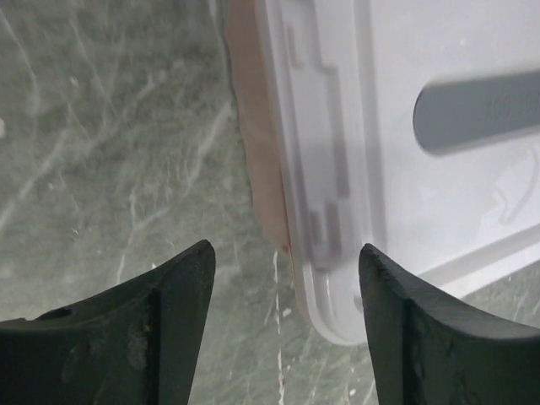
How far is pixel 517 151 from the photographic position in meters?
0.190

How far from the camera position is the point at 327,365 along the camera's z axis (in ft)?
1.223

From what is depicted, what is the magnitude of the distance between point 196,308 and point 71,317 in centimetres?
5.4

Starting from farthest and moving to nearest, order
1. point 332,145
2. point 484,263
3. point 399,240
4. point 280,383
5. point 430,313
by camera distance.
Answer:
point 280,383 → point 484,263 → point 399,240 → point 332,145 → point 430,313

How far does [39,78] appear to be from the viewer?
23.9 centimetres

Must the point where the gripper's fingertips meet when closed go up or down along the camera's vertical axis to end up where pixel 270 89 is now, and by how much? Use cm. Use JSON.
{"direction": "up", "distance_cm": 6.3}

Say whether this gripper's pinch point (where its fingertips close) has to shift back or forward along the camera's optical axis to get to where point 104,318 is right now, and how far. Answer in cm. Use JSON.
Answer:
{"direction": "back", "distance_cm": 7.5}

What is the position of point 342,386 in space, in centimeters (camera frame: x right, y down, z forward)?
(8.0, 19.9, 38.7)

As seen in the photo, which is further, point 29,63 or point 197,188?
point 197,188

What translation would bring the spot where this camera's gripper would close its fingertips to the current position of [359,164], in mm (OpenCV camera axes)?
(31, -35, 4)

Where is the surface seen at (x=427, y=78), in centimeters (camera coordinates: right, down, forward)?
(7.1, -5.6, 15.7)

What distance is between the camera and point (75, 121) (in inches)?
9.86

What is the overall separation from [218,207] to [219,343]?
12.3 centimetres

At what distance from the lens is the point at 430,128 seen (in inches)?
6.47

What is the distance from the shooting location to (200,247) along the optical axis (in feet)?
0.440

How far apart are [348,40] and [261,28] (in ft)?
0.112

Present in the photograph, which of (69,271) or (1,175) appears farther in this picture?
(69,271)

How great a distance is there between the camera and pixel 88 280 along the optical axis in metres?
0.273

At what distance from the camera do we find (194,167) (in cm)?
28.4

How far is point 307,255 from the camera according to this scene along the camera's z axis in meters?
0.158

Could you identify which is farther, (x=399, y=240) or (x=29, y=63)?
(x=29, y=63)

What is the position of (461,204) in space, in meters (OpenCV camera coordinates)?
(0.099, 0.001, 0.181)

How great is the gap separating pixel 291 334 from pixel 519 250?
0.216 metres

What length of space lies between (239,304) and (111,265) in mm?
109

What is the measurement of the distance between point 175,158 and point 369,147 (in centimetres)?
16.7

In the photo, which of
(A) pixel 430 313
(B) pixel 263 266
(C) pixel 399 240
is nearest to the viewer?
(A) pixel 430 313

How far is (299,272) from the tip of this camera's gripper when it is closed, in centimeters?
2.0
